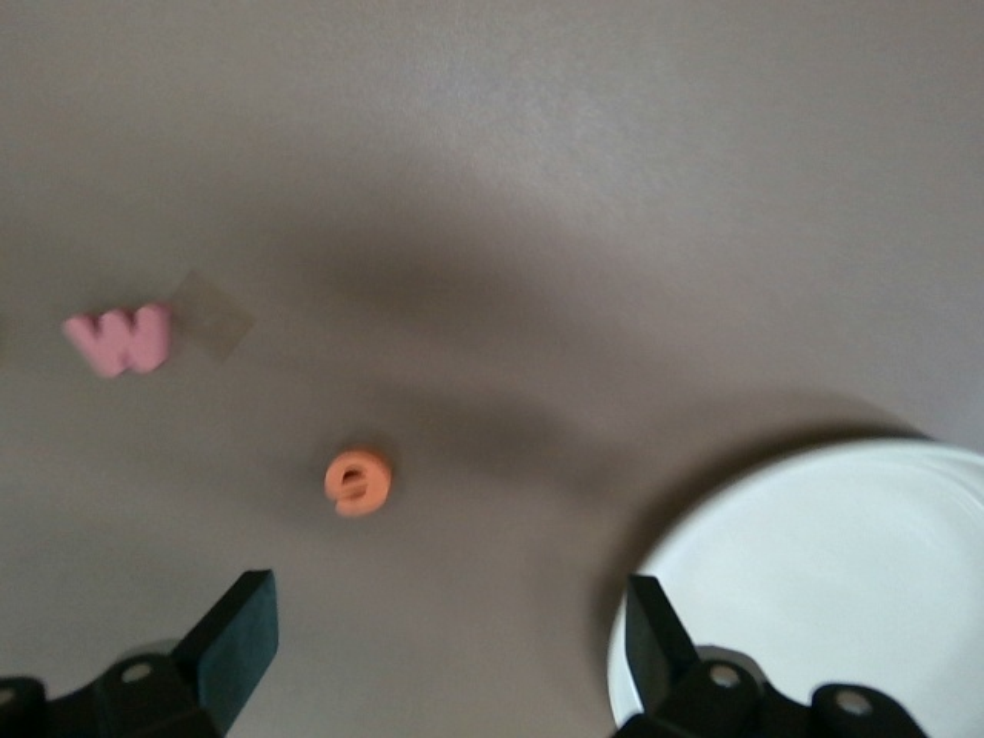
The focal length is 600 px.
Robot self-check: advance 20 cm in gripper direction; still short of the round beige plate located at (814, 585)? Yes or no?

no

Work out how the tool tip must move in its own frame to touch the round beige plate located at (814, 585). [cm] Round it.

right by 15, down by 4, forward by 9

